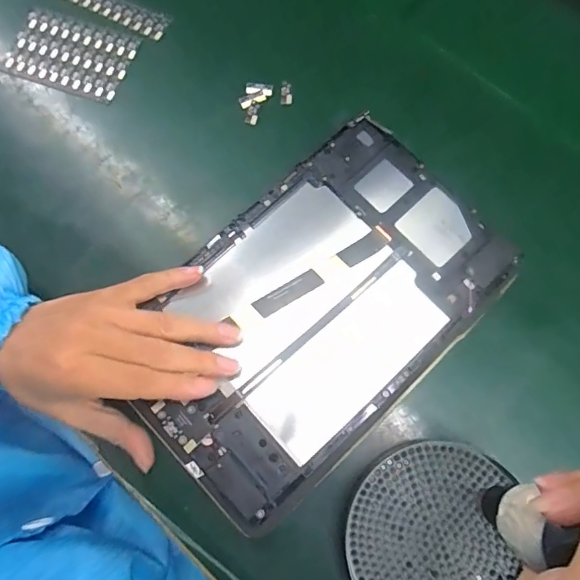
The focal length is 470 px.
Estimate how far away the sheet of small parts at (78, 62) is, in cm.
38.3
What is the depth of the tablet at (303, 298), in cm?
29.9
